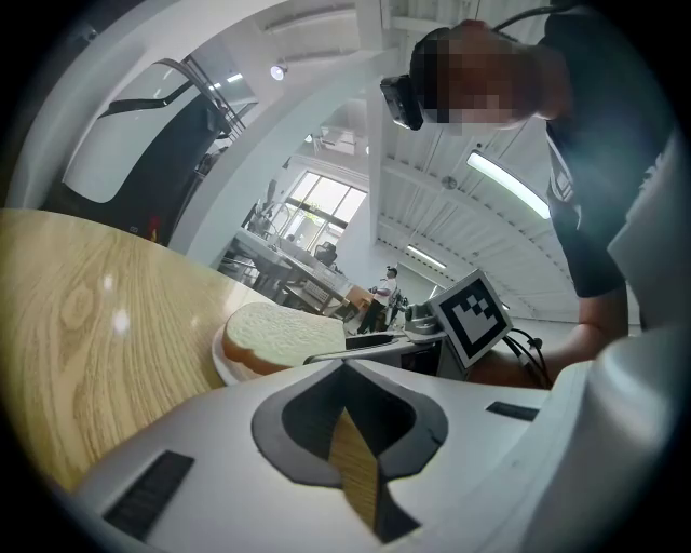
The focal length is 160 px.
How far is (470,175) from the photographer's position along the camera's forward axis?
1.566m

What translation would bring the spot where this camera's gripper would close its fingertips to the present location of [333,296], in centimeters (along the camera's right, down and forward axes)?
(-6.3, 3.1, 57.8)

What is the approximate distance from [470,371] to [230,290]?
35.5 cm

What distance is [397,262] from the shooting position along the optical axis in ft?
11.903

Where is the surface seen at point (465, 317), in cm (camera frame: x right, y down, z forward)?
(9.5, 3.2, 11.1)

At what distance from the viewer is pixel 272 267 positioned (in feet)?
2.426

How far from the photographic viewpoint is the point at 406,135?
1599mm

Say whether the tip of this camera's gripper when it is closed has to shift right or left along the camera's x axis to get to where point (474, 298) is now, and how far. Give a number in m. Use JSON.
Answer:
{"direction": "right", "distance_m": 0.099}

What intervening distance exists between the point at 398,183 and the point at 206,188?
274.1 cm

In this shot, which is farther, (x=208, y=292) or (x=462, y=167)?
(x=462, y=167)

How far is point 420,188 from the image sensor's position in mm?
2305

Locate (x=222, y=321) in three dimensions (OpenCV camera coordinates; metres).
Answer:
(-0.159, 0.058, 0.178)

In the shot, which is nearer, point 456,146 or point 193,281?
point 193,281

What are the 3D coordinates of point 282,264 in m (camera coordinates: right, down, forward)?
(-0.307, -0.061, 0.754)

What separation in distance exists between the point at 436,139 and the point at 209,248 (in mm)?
2372

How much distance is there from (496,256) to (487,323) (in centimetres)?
363.6

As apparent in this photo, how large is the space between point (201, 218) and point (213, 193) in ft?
0.389

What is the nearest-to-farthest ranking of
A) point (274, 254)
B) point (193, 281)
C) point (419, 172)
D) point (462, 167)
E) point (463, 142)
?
point (193, 281) < point (274, 254) < point (463, 142) < point (462, 167) < point (419, 172)

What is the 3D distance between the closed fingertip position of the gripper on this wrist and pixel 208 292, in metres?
0.243

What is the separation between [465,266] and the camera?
3239 mm

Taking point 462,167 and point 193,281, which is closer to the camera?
point 193,281

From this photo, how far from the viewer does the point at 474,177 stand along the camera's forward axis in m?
1.548

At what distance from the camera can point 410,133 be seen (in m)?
1.536

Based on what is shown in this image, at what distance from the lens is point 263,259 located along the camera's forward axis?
0.703 meters

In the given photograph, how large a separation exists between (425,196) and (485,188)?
0.972 m

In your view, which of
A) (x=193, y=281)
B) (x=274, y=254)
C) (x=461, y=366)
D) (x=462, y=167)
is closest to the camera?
(x=461, y=366)
